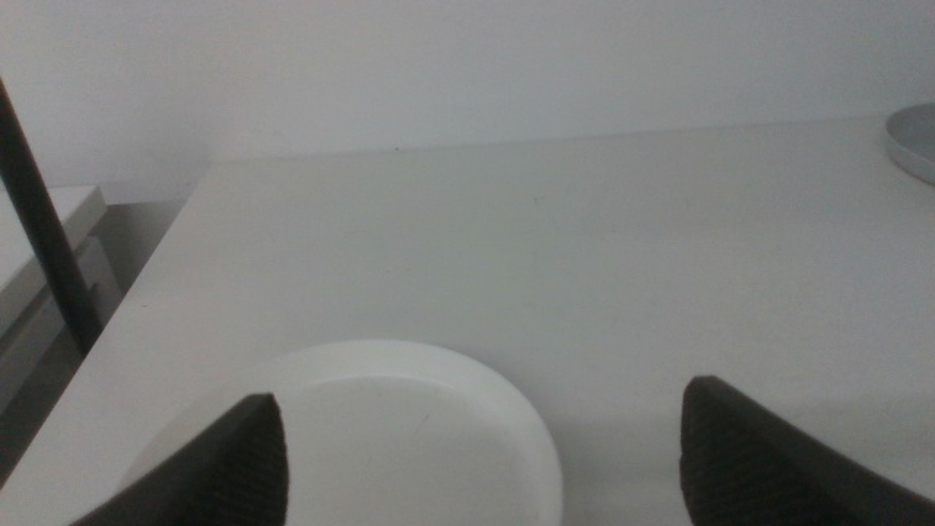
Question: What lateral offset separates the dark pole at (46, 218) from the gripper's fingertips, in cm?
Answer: 24.6 centimeters to the left.

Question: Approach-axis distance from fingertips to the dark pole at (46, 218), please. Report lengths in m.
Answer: About 0.270 meters.

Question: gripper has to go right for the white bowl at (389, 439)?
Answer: No.

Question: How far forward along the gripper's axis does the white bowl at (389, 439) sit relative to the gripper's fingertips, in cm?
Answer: About 15.9 centimeters.

